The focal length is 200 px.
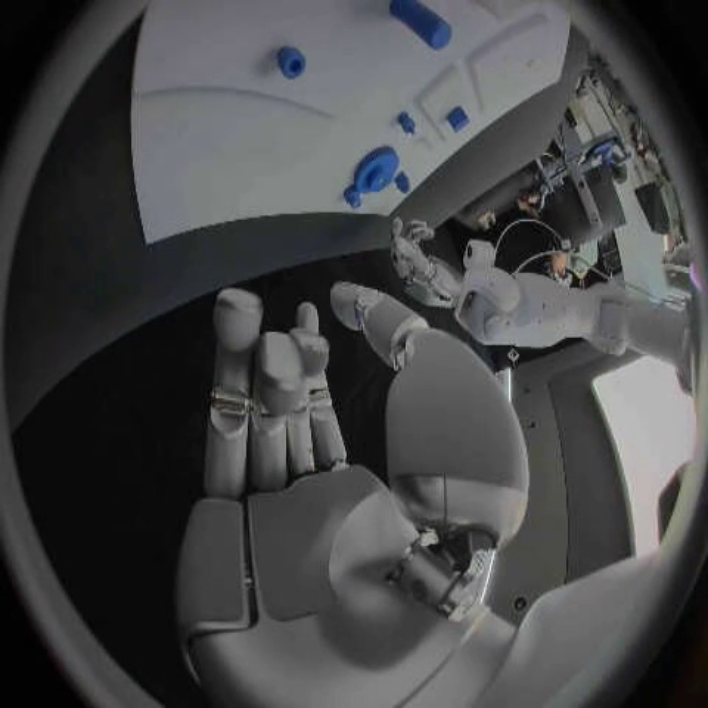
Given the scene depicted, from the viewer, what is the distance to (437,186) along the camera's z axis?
0.362 metres

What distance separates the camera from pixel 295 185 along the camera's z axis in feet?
0.579

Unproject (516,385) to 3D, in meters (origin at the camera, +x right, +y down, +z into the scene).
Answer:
(2.795, 0.424, 2.601)

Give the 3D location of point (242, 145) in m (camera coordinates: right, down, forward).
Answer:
(-0.077, -0.122, 0.104)

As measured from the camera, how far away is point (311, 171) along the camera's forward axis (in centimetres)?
17.2

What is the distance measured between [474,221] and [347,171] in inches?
82.35

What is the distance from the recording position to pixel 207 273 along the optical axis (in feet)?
0.706

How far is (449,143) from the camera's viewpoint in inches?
8.31

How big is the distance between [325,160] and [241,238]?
0.121 m

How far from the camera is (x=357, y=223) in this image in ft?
1.179

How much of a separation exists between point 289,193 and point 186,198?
0.107 metres

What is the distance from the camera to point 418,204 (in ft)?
1.366

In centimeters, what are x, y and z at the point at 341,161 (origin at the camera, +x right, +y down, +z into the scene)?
(-0.7, -16.5, 17.7)

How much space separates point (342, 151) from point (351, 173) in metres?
0.041

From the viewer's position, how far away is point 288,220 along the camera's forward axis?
9.17 inches

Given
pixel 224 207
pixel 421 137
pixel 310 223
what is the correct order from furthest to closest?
pixel 310 223 > pixel 421 137 > pixel 224 207

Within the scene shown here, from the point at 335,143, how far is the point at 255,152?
77 mm

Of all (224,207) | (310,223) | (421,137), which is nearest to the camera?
(224,207)

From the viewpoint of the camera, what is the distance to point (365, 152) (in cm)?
17.9

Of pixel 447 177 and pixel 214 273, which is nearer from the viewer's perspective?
pixel 214 273

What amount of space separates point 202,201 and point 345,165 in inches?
5.92

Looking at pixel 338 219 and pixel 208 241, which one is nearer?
pixel 208 241

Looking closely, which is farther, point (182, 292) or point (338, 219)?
point (338, 219)
